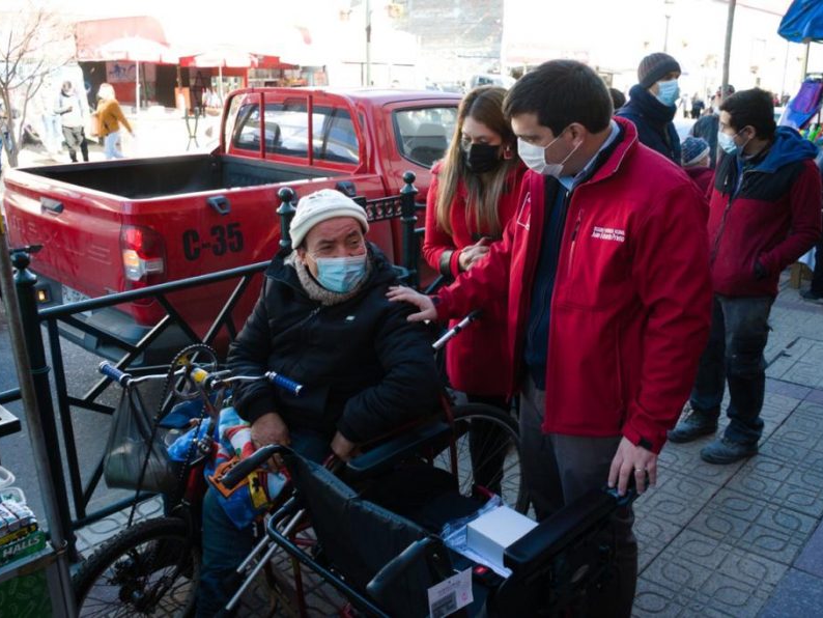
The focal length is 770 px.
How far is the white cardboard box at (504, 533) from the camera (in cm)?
215.4
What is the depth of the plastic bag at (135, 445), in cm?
273.8
